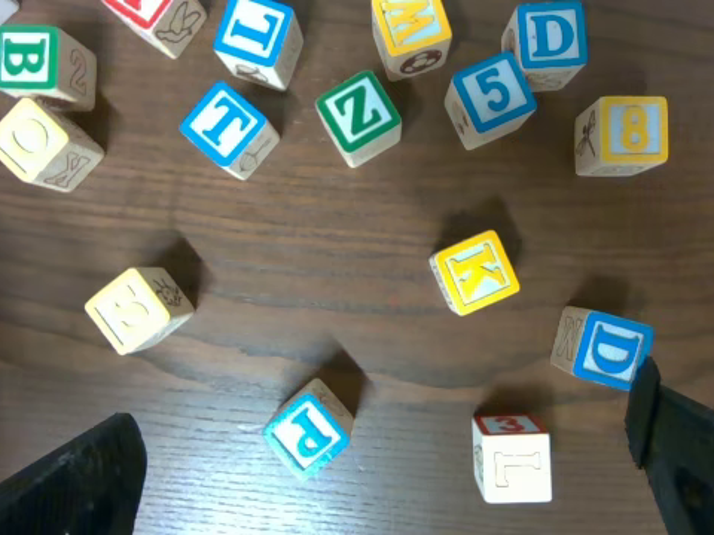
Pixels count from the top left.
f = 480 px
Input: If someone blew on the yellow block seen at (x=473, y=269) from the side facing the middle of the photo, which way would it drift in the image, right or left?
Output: right
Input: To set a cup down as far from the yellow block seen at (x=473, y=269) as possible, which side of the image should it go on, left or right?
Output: left
